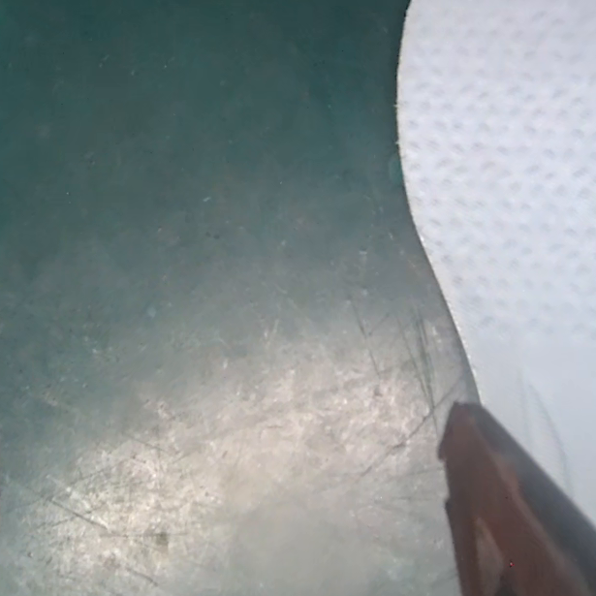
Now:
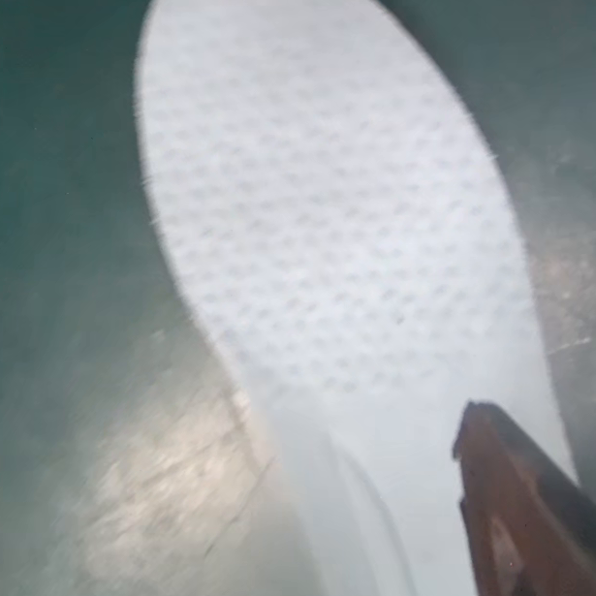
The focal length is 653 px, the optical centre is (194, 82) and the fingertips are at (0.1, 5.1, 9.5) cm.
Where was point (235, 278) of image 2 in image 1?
[462, 209]
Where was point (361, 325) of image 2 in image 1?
[572, 276]
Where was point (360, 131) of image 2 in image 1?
out of view
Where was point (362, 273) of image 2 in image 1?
[582, 229]
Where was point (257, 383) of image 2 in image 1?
[467, 308]
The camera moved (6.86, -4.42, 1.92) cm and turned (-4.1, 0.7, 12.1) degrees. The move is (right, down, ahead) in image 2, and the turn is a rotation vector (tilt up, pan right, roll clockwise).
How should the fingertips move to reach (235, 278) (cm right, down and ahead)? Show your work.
Same point in image 1: (462, 209)
Lens distortion: small
With the camera's turn undone = (462, 209) rotated by (4.1, -0.7, -12.1) degrees = (466, 104)
Parallax in x = 466 - 235 = 231 px
Pixels from centre = 466 - 194 = 272 px
Depth = (focal length * move right - pixels from centre * move ahead) / parallax = (653 * 6.86 - 272 * 1.92) / 231 = (4479.58 - 522.24) / 231 = 3957.34 / 231 = 17.1 cm
Right of the camera: about 1.1 cm
Down from the camera: about 4.8 cm
From the fingertips = (right, down, depth) - fingertips = (1.1, 4.8, 17.1) - (0.1, 5.1, 9.5) = (1.0, -0.3, 7.6) cm
Would closing now pinch that exact spot? no
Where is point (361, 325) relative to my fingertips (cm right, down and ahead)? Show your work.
Same point in image 1: (572, 276)
Lens distortion: small
With the camera's turn undone = (572, 276) rotated by (4.1, -0.7, -12.1) degrees = (583, 145)
Parallax in x = 583 - 361 = 222 px
Pixels from centre = 583 - 194 = 389 px
Depth = (focal length * move right - pixels from centre * move ahead) / parallax = (653 * 6.86 - 389 * 1.92) / 222 = (4479.58 - 746.88) / 222 = 3732.7 / 222 = 16.8 cm
Right of the camera: about 4.3 cm
Down from the camera: about 5.8 cm
From the fingertips = (right, down, depth) - fingertips = (4.3, 5.8, 16.8) - (0.1, 5.1, 9.5) = (4.2, 0.7, 7.3) cm
Would closing now pinch that exact spot? no
